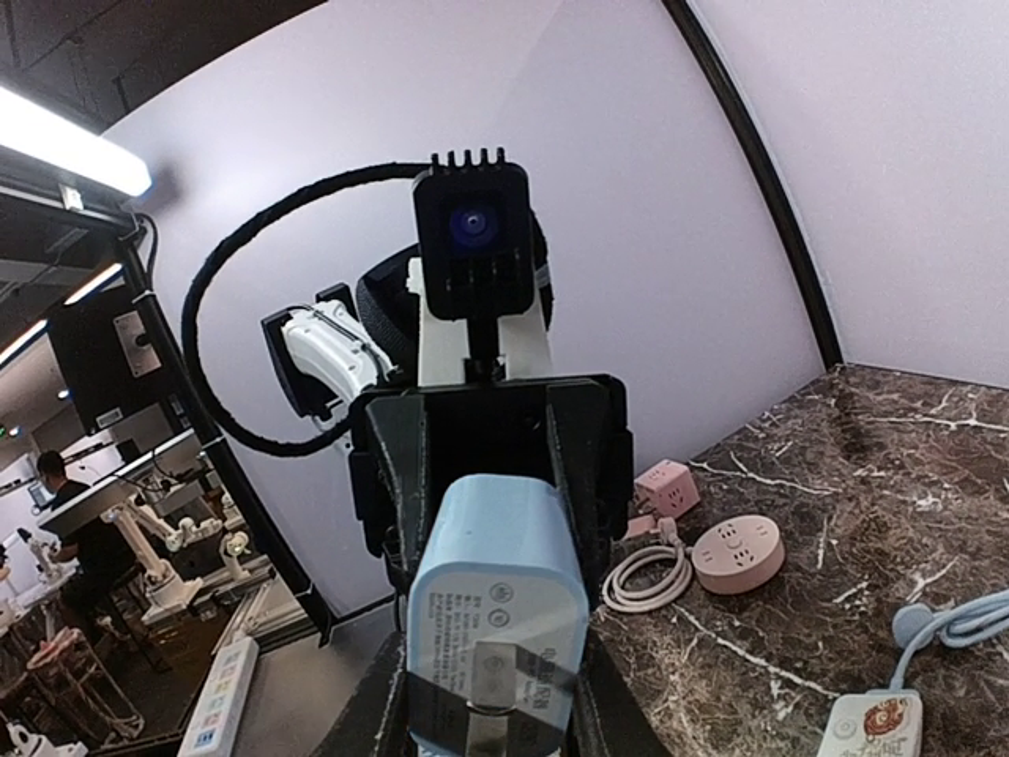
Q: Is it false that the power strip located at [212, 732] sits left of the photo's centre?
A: no
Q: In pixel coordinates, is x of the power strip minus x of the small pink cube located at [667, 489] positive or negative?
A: negative
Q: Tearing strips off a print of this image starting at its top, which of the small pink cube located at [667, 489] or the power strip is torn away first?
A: the small pink cube
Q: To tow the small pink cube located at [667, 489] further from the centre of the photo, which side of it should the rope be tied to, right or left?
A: right
